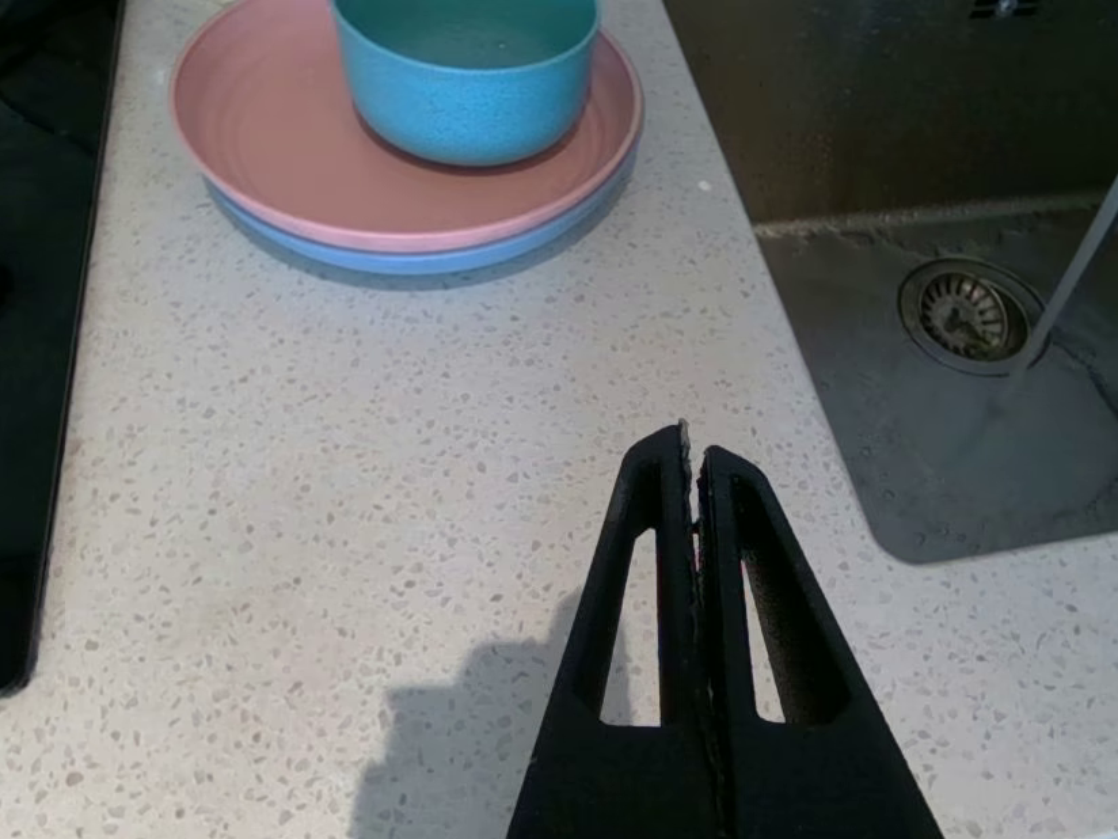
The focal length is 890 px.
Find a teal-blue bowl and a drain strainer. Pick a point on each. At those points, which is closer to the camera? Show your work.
Teal-blue bowl: at (516, 76), depth ≈ 32.4 cm
Drain strainer: at (968, 307), depth ≈ 65.6 cm
Comparison: 32.4 < 65.6
Closer: teal-blue bowl
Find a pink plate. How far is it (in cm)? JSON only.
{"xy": [286, 151], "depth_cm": 35.8}
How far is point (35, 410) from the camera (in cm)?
29.2
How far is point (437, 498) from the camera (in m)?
0.286
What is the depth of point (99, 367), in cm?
30.5
